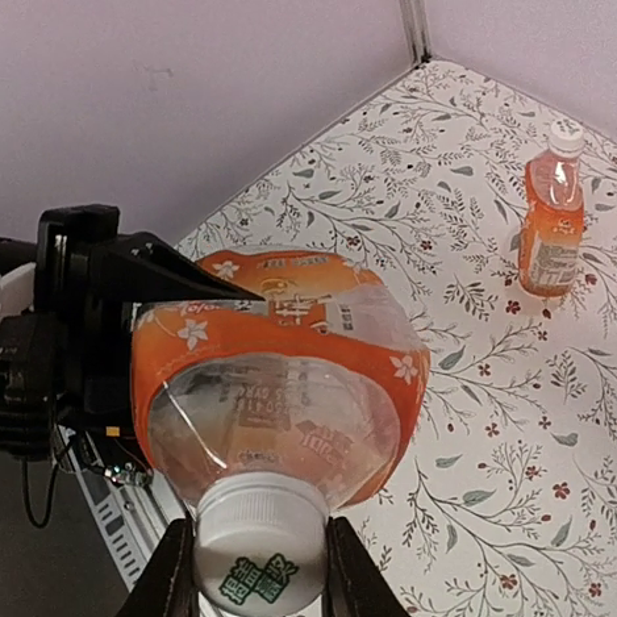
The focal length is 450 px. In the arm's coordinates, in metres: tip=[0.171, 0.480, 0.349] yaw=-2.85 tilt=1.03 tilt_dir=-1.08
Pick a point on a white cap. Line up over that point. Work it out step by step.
White cap: pixel (259, 543)
Where the gripper would land: (260, 537)
Error right in the picture ≈ 0.005 m
Error up in the picture ≈ -0.001 m
Picture right, in the arm's axes = (cos(yaw), sin(yaw)) = (cos(-2.85), sin(-2.85)) = (-0.958, -0.287)
Picture up, in the arm's axes = (-sin(yaw), cos(yaw)) = (0.287, -0.958)
Move = error right × picture right + error up × picture up = 0.005 × (-0.958, -0.287) + (-0.001) × (0.287, -0.958) = (-0.005, 0.000) m
Goal = tip + move = (0.171, 0.480) + (-0.005, 0.000) = (0.166, 0.480) m
Length of the move = √((-0.005)² + 0.000²) = 0.005 m
Lined up to begin with (within 0.02 m)? 0.005 < 0.02, so yes
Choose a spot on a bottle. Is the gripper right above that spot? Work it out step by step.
Bottle: pixel (551, 230)
Where the gripper would land: (260, 537)
Error right in the picture ≈ 0.194 m
Error up in the picture ≈ 0.212 m
Picture right, in the arm's axes = (cos(yaw), sin(yaw)) = (cos(-2.85), sin(-2.85)) = (-0.958, -0.287)
Picture up, in the arm's axes = (-sin(yaw), cos(yaw)) = (0.287, -0.958)
Move = error right × picture right + error up × picture up = 0.194 × (-0.958, -0.287) + 0.212 × (0.287, -0.958) = (-0.125, -0.259) m
Goal = tip + move = (0.171, 0.480) + (-0.125, -0.259) = (0.046, 0.221) m
Length of the move = √((-0.125)² + (-0.259)²) = 0.288 m
Lined up (within 0.02 m)? 0.288 ≥ 0.02, so no
